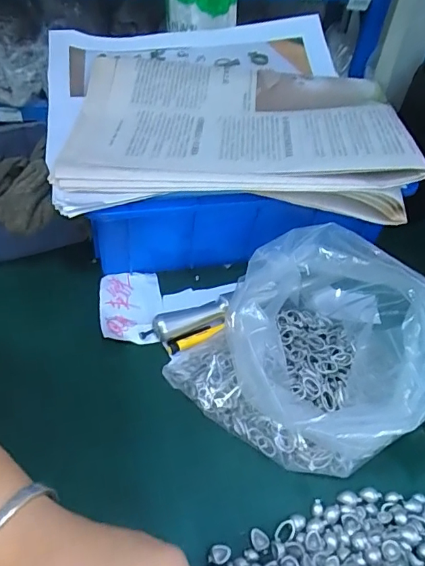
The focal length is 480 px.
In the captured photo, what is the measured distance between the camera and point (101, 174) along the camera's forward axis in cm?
35.9

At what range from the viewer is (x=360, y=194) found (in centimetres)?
35.9

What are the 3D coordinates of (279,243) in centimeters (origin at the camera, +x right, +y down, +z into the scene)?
(4.9, -2.9, 35.0)

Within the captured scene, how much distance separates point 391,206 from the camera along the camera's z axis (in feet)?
1.197

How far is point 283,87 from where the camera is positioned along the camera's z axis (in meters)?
0.458

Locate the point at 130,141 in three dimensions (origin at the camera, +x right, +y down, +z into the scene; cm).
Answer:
(-6.9, -11.9, 39.5)

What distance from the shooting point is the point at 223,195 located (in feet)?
1.230

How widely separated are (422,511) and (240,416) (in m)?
0.127

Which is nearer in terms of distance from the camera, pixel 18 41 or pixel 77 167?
pixel 77 167

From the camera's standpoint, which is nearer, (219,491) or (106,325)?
(219,491)

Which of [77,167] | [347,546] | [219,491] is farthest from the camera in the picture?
[77,167]

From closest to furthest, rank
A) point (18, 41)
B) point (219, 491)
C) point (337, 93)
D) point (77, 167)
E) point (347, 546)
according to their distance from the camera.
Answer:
point (347, 546) → point (219, 491) → point (77, 167) → point (337, 93) → point (18, 41)

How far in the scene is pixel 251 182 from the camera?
0.357m

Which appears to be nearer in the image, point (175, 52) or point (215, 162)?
point (215, 162)

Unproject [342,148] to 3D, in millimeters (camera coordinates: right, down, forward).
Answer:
(101, -105, 372)

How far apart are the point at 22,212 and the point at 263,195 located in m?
0.193

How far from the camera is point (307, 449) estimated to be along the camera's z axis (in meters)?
0.325

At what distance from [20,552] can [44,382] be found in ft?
0.506

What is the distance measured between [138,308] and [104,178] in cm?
11.4

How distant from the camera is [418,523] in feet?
0.993

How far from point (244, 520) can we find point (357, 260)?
192 millimetres

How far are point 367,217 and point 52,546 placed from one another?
303mm

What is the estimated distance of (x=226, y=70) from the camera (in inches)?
18.79
